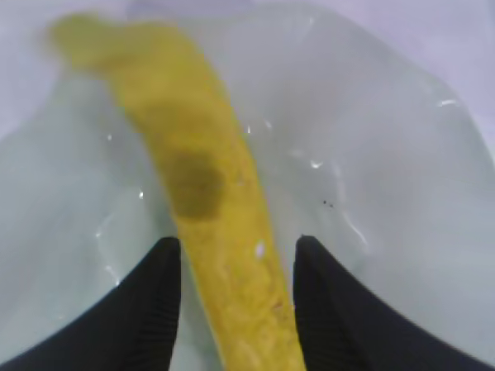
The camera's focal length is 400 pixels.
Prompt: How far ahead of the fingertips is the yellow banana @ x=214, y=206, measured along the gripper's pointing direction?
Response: 0.041 metres

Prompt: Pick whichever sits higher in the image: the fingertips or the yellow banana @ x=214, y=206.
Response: the yellow banana @ x=214, y=206

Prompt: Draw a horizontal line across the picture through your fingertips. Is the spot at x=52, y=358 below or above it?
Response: below

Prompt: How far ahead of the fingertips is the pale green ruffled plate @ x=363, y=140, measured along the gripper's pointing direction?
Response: 0.096 metres

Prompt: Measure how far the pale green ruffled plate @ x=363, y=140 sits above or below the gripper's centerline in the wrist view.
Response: up 0.008 metres

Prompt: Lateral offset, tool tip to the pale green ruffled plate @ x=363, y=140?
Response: right 0.064 metres

